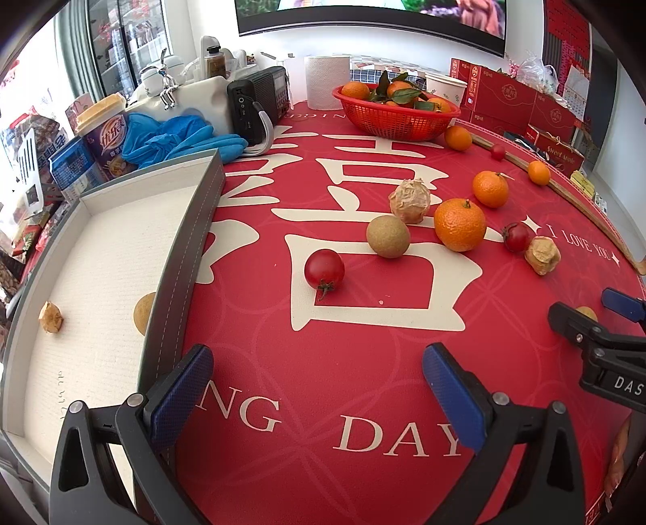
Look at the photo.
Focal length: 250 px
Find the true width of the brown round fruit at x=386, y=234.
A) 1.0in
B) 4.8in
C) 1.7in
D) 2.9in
A) 1.0in
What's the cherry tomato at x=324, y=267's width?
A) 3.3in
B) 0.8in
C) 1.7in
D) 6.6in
B) 0.8in
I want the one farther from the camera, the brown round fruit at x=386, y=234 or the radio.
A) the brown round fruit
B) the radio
B) the radio
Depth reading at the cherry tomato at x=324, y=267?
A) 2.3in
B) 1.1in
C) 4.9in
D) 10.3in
C) 4.9in
